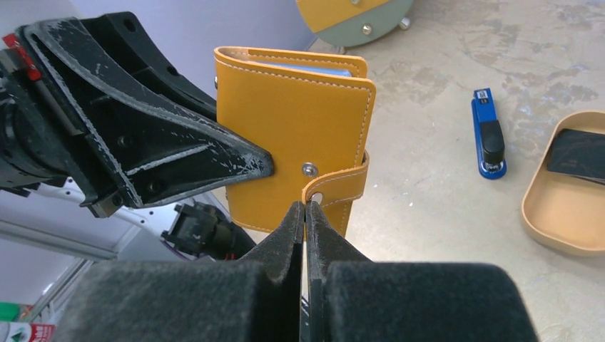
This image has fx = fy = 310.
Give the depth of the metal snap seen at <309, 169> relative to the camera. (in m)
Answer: 0.160 m
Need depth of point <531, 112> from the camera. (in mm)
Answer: 481 mm
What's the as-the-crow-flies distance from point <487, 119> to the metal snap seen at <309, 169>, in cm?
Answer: 40.6 cm
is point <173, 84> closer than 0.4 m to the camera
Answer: Yes
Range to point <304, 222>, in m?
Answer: 0.123 m
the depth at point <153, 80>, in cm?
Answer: 16.8 cm
